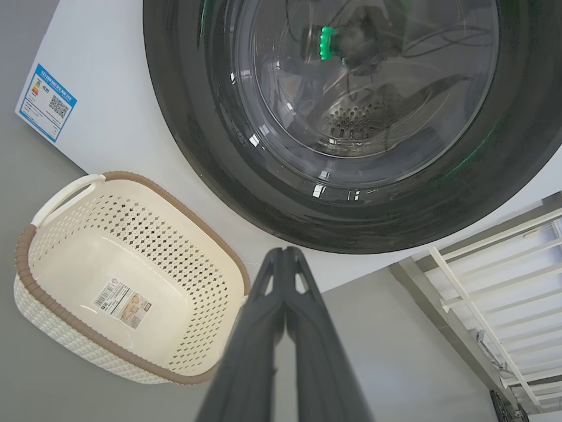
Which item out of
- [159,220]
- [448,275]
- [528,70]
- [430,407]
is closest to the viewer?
[528,70]

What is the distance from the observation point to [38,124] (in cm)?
44.0

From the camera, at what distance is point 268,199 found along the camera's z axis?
1.286 feet

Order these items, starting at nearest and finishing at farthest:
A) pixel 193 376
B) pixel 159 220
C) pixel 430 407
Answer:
1. pixel 193 376
2. pixel 159 220
3. pixel 430 407

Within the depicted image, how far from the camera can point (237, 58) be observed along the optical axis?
0.34 meters

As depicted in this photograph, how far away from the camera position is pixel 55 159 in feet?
1.56

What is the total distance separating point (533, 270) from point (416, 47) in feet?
4.50

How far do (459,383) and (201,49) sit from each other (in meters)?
1.69

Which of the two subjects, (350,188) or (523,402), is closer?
(350,188)

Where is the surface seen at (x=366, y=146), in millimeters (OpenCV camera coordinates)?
(114, -87, 380)

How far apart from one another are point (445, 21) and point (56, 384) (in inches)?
23.75

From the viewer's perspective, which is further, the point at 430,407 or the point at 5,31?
the point at 430,407

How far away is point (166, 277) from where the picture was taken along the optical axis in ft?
1.69

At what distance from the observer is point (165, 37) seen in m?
0.29

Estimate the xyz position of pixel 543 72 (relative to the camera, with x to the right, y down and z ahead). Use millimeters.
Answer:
(247, -131, 248)

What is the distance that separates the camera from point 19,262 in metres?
0.28

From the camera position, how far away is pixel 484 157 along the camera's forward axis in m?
0.30

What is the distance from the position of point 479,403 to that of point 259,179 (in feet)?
5.72

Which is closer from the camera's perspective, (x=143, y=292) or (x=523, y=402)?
(x=143, y=292)

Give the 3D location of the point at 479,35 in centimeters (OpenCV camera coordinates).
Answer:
(20.0, -17.8, 27.0)

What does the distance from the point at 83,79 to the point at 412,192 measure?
1.489 feet

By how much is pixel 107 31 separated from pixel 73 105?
0.13 metres

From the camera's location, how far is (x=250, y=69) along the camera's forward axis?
0.35 metres
